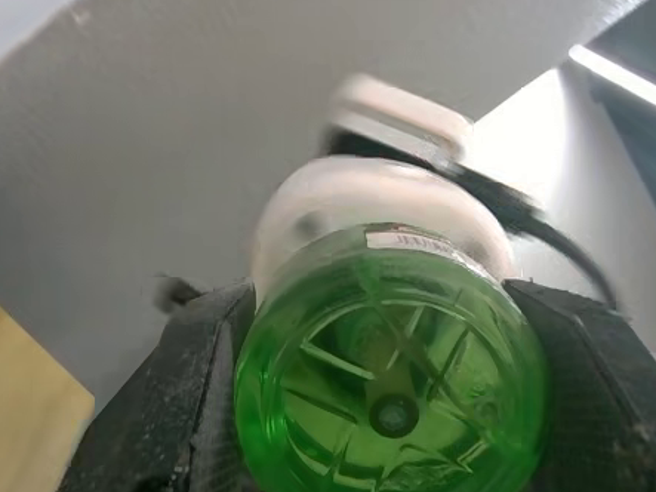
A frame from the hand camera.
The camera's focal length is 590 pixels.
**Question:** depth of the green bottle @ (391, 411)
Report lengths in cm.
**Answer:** 8.1 cm.

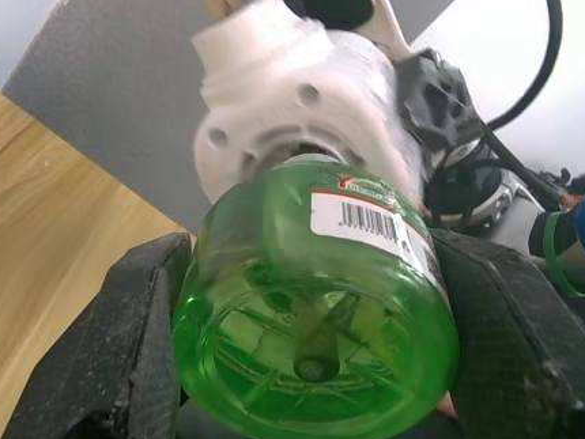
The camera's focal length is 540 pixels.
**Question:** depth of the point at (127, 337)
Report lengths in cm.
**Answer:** 6.5 cm.

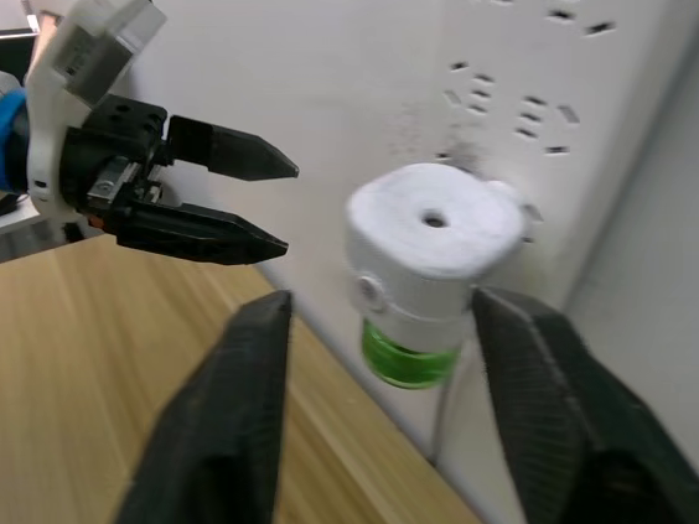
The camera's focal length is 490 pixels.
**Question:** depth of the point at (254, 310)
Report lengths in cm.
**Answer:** 8.6 cm.

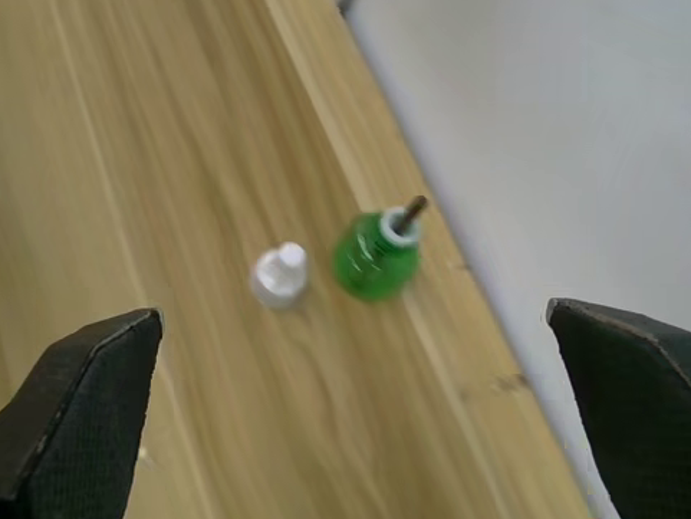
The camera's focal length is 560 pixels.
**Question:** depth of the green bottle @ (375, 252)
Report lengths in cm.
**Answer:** 29.3 cm.

